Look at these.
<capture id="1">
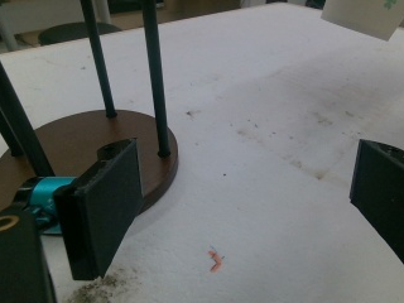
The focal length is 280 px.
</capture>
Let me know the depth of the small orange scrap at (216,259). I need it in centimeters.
13.4 cm.
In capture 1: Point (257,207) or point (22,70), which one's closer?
Point (257,207).
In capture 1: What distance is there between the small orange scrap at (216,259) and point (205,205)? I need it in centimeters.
3.5 cm.
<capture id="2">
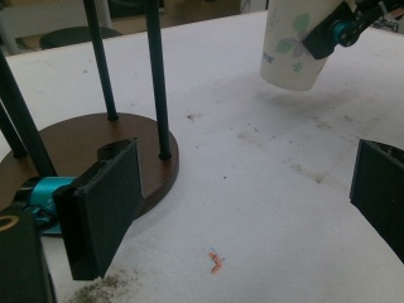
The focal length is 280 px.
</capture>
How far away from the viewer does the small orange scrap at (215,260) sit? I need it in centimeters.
13.5 cm.
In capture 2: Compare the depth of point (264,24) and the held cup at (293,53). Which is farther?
Point (264,24).
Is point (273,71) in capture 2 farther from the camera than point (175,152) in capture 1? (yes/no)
Yes.
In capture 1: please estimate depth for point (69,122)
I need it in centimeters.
20.5 cm.
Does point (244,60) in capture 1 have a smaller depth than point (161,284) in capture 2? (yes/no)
No.
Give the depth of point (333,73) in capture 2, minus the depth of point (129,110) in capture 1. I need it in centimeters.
11.1 cm.
